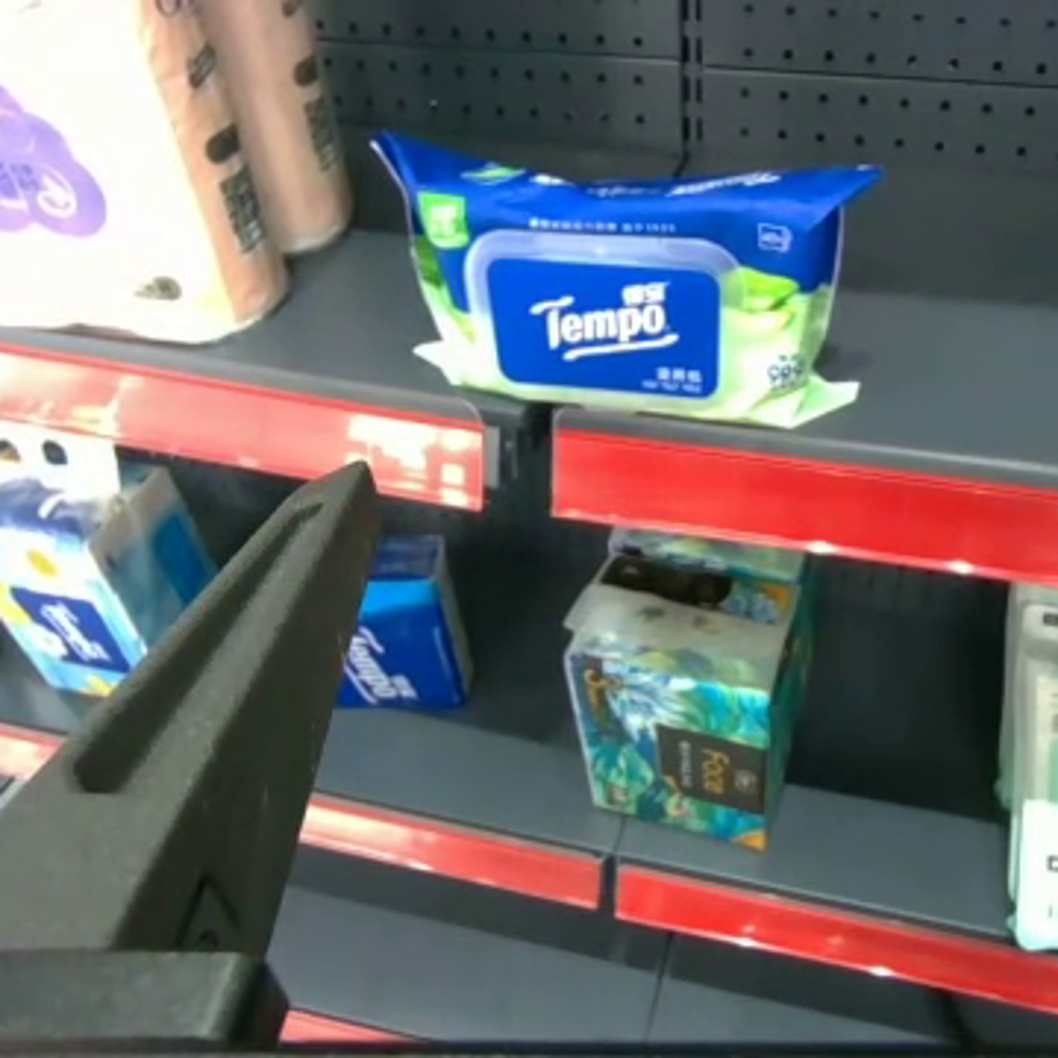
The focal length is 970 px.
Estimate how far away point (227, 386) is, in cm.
45.4
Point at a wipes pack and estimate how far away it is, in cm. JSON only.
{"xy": [630, 295], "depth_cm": 38.2}
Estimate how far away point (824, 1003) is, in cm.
84.4
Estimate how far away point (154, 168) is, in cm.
42.1
